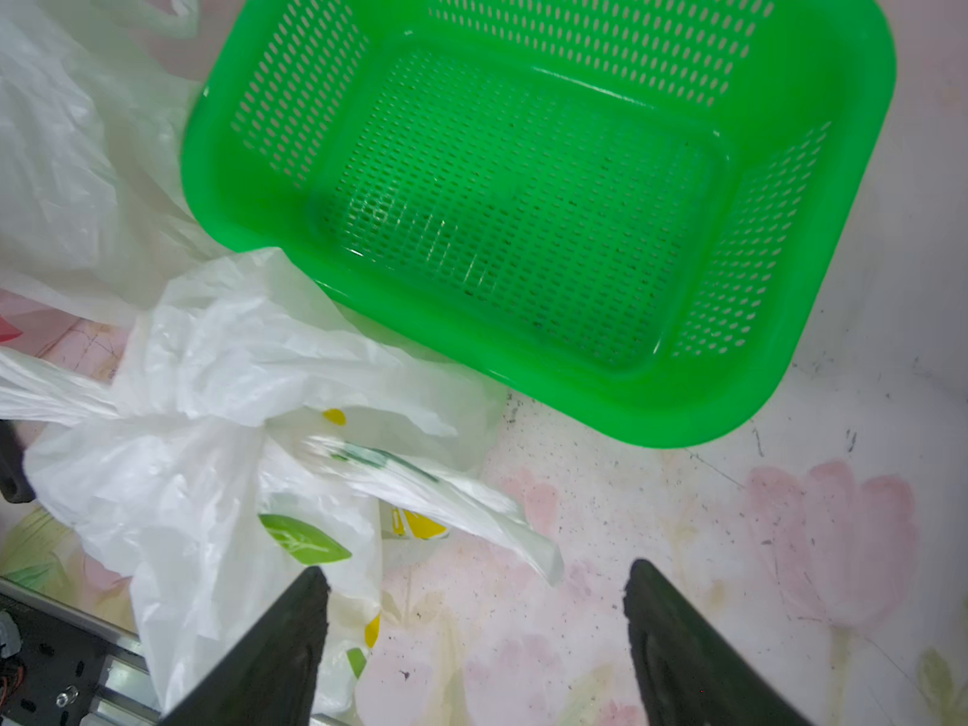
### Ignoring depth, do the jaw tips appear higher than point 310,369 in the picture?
no

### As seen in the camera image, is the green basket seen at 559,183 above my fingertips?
yes

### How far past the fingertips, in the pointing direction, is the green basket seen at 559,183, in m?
around 0.279m

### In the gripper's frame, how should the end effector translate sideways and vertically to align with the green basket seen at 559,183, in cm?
right: 6.6cm and up: 5.8cm

